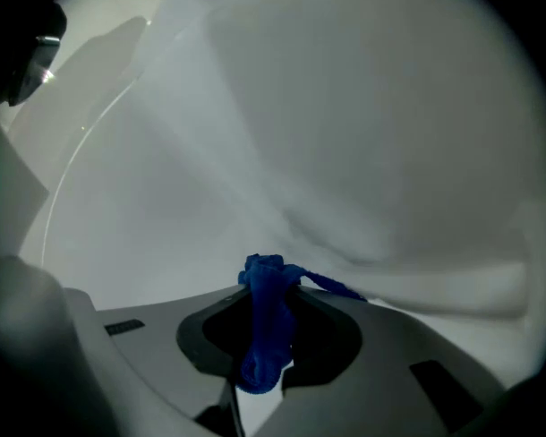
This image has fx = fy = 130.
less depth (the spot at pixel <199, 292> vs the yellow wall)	no yellow wall in this image
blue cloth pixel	<267, 323>
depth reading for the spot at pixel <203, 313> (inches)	2.2
